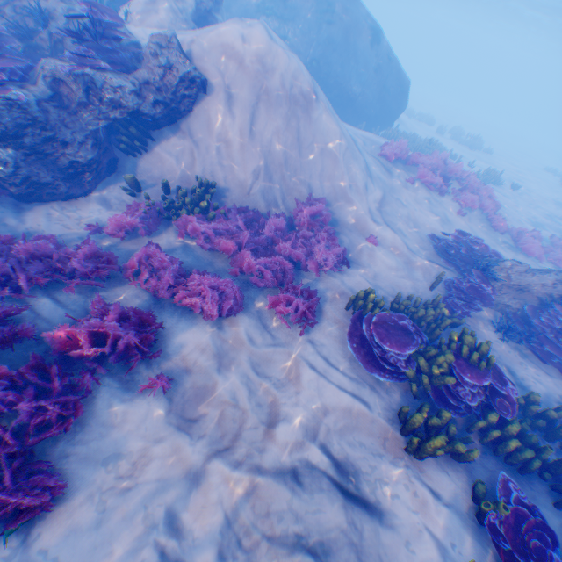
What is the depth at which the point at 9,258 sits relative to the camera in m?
4.81

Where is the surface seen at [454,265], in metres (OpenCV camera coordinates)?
(5.92, -0.52, 9.59)

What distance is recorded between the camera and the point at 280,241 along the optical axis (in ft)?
24.6

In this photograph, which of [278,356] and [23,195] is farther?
[23,195]

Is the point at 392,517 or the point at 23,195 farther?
the point at 23,195

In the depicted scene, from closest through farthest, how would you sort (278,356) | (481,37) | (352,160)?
(278,356) < (352,160) < (481,37)

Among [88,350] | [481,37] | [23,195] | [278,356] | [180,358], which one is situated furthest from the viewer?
[481,37]

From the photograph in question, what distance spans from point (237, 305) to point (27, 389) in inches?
135

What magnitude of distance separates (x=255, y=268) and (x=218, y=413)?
3221 mm

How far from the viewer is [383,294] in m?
7.76

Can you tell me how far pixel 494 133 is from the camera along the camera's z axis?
138ft

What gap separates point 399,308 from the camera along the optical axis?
7008 mm

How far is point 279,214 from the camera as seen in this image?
8.20 meters

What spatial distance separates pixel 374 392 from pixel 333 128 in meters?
8.06

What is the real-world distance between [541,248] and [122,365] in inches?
664

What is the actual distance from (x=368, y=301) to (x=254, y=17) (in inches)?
704

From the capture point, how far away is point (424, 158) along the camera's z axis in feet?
42.4

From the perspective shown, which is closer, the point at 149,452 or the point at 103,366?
the point at 149,452

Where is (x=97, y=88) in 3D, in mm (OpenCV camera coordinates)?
(-4179, -4400, 6414)

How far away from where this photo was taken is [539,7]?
109 feet

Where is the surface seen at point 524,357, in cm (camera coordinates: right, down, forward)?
(641, 202, 739)

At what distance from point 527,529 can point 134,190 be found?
10.0 meters

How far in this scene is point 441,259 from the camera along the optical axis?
9.78 meters
